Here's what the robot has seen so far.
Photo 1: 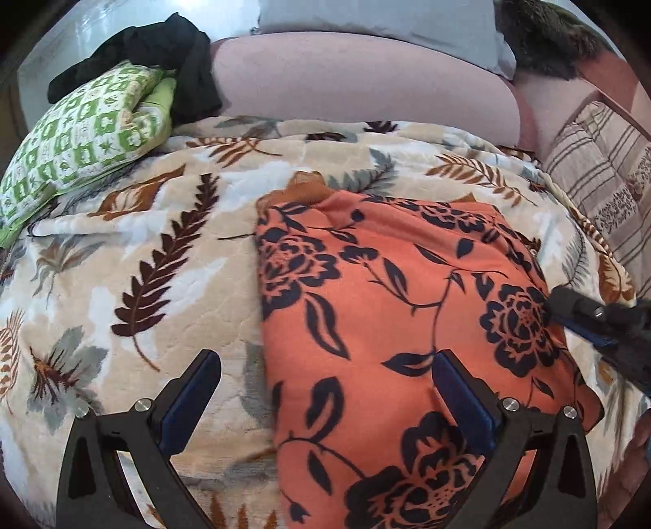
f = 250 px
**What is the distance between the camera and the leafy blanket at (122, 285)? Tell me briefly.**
Somewhere near 0.183 m.

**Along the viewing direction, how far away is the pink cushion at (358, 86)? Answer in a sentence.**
The camera is 0.318 m from the pink cushion at (358, 86).

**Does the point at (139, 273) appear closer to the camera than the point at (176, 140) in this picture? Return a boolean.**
True

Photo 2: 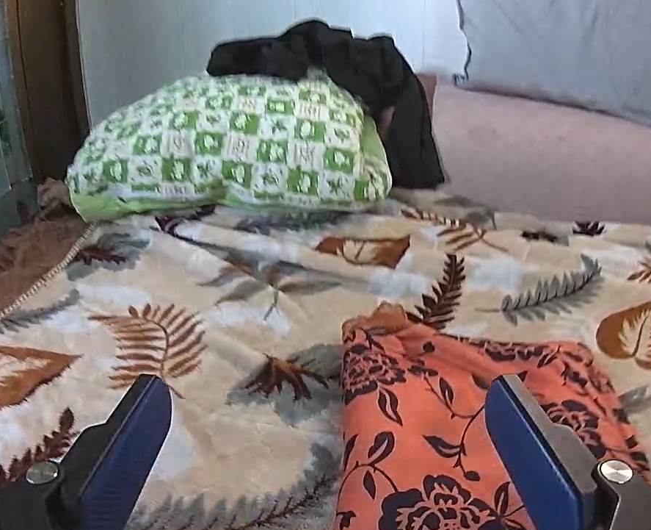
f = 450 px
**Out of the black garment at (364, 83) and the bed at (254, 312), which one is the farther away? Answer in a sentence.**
That's the black garment.

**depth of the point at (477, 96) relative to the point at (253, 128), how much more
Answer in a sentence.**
That's about 0.134 m.

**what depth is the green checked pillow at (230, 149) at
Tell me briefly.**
Looks like 0.620 m.

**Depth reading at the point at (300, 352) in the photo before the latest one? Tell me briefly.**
Around 0.107 m.

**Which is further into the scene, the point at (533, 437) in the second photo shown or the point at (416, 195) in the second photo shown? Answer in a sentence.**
I'd go with the point at (416, 195) in the second photo shown.

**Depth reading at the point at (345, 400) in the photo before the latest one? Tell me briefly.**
Looks like 0.092 m.

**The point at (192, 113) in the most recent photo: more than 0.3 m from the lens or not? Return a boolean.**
True

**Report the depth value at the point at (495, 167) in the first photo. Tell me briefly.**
Around 0.328 m.

